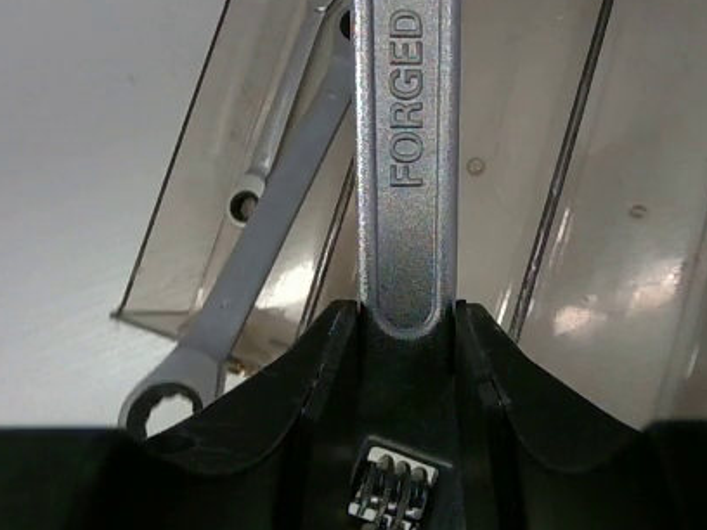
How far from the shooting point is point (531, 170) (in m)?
0.315

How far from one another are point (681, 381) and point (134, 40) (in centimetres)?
32.5

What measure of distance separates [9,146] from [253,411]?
0.353m

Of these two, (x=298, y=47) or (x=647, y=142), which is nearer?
(x=647, y=142)

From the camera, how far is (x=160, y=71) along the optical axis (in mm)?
367

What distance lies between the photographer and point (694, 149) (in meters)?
0.299

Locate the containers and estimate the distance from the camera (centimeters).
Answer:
(706, 156), 29.7 centimeters

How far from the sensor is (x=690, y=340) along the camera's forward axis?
0.959 ft

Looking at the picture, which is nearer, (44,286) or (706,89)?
(706,89)

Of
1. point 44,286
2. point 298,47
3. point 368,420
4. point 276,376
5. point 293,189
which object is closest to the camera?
point 276,376

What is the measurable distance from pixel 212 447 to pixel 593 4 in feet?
1.015

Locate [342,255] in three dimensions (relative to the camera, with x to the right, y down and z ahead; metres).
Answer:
(-0.005, -0.005, 0.312)

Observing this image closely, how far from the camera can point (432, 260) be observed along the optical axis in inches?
5.58

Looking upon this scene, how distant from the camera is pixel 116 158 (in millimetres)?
367

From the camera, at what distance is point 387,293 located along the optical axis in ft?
0.473

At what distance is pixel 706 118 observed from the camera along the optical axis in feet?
0.979

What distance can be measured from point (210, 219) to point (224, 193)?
0.017m

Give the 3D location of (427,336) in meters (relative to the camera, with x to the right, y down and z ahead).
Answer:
(0.016, 0.015, 0.146)

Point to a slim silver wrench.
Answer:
[286,99]

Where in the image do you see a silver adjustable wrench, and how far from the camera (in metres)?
(408, 70), 0.132 metres
